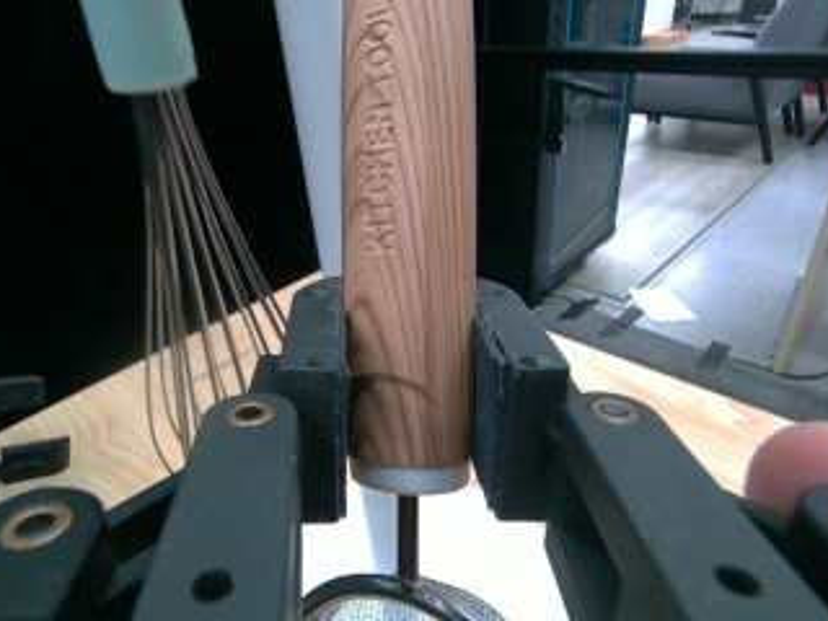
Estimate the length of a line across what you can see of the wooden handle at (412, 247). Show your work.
Actual size: about 2.1 cm
Endpoints: (345, 247), (474, 247)
Size in the image = 474 - 345 = 129 px
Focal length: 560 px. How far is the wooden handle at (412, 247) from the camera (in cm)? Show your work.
Depth = focal length * actual size / size in the image = 560 * 2.1 / 129 = 9.1 cm
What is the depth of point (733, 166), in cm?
273.7
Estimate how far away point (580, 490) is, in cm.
6.7
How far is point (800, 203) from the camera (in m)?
2.294
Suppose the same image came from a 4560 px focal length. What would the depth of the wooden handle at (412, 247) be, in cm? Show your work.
Depth = focal length * actual size / size in the image = 4560 * 2.1 / 129 = 74.2 cm
